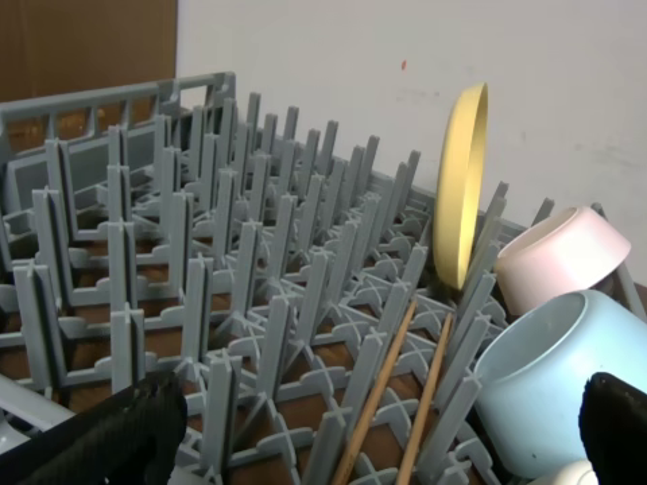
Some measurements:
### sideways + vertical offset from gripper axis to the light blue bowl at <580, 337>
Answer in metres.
Right 0.102 metres, then down 0.067 metres

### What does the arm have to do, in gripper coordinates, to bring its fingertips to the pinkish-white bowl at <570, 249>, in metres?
Right 0.150 metres, then down 0.082 metres, then forward 0.233 metres

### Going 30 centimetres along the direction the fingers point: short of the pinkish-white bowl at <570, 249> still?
No

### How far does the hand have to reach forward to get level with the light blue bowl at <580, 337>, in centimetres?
10.6 centimetres

